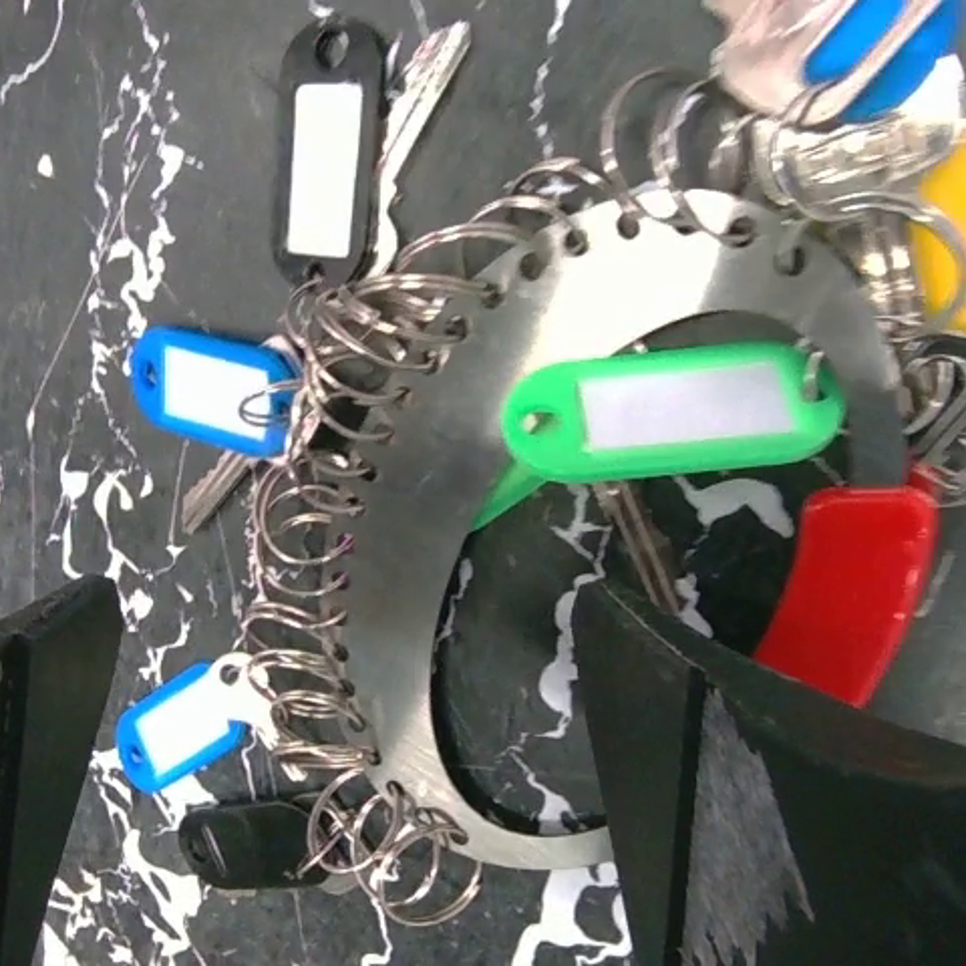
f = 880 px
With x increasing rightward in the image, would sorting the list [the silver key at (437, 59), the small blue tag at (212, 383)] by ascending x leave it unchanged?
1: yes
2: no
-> 2
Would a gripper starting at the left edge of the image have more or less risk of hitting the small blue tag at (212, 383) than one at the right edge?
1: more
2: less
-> 1
